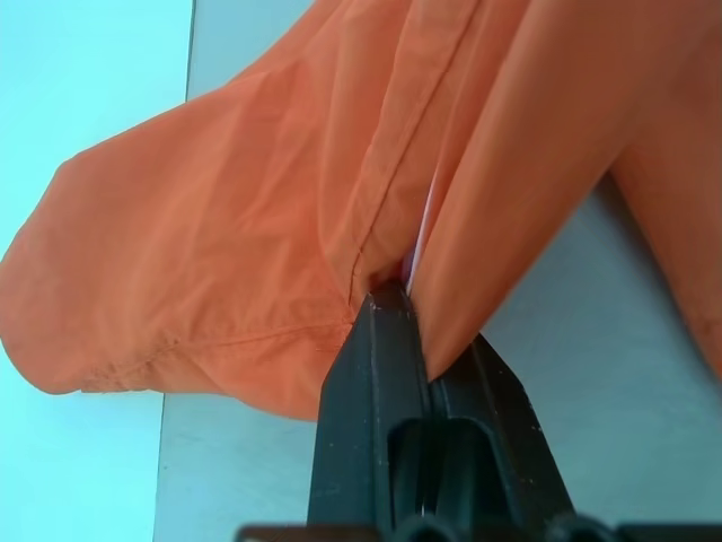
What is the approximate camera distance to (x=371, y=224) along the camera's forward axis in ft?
0.280

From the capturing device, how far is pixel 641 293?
0.163 meters

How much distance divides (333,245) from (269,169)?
1.88 inches

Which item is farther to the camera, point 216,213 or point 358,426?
point 216,213

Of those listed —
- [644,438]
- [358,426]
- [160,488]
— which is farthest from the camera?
[160,488]

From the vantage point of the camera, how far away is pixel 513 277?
6.6cm

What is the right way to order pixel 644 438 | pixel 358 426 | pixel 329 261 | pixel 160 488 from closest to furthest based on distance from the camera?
1. pixel 358 426
2. pixel 329 261
3. pixel 644 438
4. pixel 160 488

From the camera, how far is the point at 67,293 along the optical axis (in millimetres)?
177

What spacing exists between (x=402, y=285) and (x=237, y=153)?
0.283ft

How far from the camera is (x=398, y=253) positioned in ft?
0.281

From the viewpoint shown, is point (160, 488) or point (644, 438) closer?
point (644, 438)

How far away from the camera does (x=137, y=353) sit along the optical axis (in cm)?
14.9

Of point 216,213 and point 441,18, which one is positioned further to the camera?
point 216,213

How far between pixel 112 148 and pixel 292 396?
12.4cm

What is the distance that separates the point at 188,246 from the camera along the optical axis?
139 mm

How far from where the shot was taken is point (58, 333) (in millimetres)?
179

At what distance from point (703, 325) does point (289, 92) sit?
0.160 m

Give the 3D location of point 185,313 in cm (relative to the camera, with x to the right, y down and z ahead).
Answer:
(-5.4, 1.3, 13.4)

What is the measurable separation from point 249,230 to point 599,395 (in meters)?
0.139

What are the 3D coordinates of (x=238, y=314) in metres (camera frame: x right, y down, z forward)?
(-0.035, 0.013, 0.127)

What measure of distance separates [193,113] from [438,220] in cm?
12.6

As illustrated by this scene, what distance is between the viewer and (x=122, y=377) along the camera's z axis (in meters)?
0.160

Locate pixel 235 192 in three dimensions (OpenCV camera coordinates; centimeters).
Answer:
(-4.0, -2.4, 13.9)
